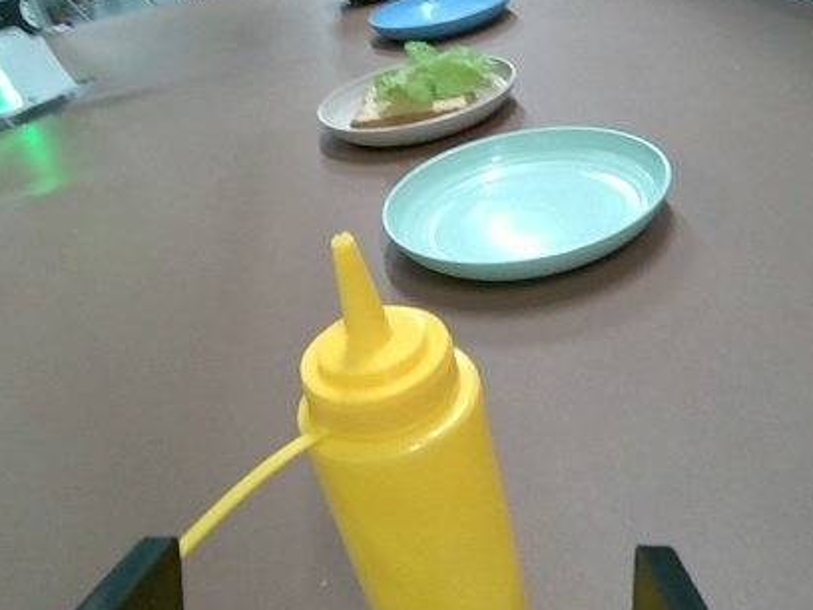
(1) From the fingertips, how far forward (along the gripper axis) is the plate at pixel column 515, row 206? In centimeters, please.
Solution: 39.7
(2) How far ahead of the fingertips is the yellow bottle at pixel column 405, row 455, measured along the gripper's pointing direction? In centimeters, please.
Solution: 1.6
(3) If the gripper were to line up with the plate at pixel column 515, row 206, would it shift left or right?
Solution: right
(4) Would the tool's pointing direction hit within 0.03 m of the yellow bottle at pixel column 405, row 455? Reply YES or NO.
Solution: YES.
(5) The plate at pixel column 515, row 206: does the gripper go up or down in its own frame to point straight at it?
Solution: up
